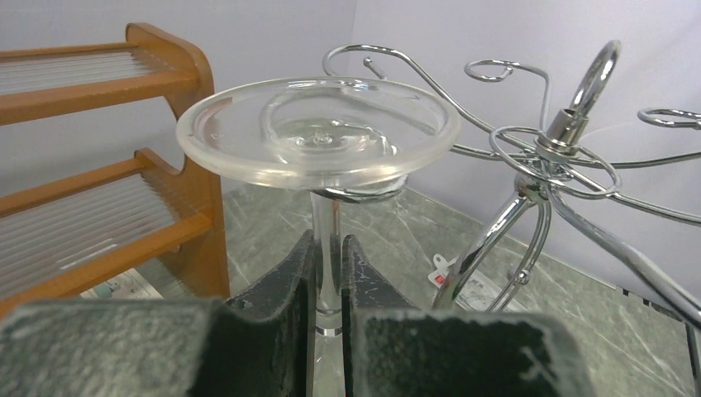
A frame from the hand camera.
Quick one: depth of the chrome rack at (565, 128)?
=> 0.149 m
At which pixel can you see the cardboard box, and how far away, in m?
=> Cardboard box not found
